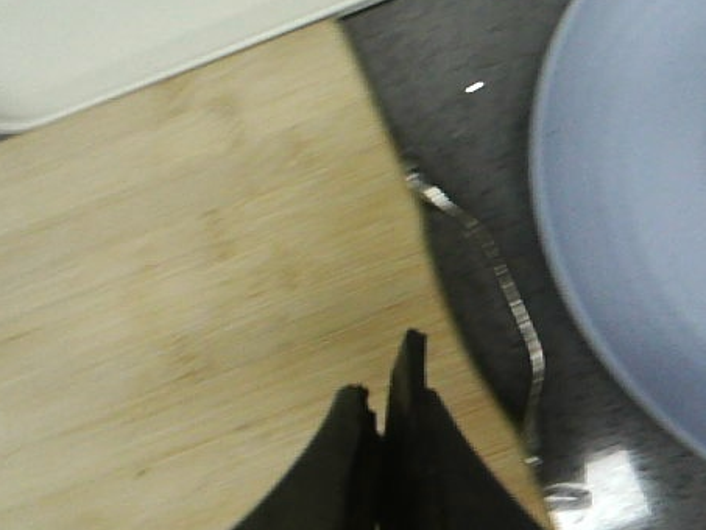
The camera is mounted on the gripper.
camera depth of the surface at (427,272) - 25.8 cm
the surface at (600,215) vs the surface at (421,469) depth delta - 16.9 cm
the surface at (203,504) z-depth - 25.8 cm
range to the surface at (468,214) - 27.3 cm
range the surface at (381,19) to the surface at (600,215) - 11.0 cm
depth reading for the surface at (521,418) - 25.7 cm
